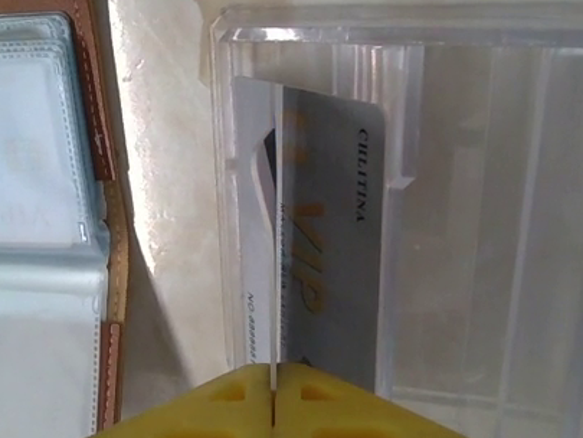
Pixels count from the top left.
3D dist point (379,45) to point (331,62) (mm) = 12
viewer distance to point (29,213) (mm) = 156
point (95,64) depth (mm) = 148
3D dist point (62,418) to point (29,213) (mm) = 64
point (189,401) range from camera (mm) = 78
